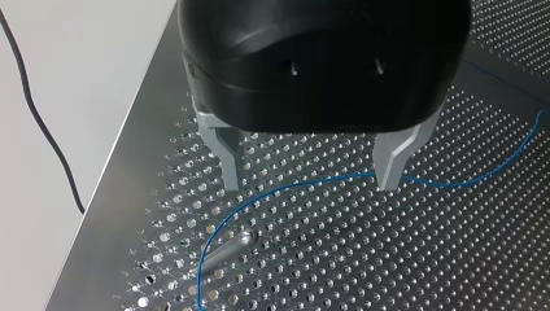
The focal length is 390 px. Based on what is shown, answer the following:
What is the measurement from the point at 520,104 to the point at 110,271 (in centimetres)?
68.5

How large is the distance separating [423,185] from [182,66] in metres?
0.344

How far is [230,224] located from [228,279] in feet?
0.178

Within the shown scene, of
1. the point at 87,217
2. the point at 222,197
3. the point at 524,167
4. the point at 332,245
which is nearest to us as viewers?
the point at 87,217

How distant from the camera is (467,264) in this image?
51.3cm

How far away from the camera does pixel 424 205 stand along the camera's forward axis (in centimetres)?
51.9

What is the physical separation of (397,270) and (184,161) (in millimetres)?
276

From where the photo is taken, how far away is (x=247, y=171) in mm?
435

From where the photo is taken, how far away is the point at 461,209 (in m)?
0.542

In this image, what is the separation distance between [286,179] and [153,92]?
173 mm

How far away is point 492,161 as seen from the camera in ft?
1.971

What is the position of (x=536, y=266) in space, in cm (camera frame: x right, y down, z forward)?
(36.5, 14.0, 56.1)

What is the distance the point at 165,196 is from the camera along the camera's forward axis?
392mm

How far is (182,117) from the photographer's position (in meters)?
0.428

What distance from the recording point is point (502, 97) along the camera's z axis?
2.192 feet

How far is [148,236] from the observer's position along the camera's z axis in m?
0.373

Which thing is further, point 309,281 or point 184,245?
point 309,281

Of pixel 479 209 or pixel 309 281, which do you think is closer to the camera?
pixel 309 281

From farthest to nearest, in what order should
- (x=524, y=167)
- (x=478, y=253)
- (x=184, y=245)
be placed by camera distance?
(x=524, y=167), (x=478, y=253), (x=184, y=245)

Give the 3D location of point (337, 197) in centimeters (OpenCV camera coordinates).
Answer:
(7.0, 3.6, 47.1)

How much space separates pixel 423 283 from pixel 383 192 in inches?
4.64

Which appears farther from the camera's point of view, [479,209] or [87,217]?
[479,209]

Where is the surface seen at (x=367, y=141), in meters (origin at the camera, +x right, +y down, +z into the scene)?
(0.116, -0.034, 0.517)
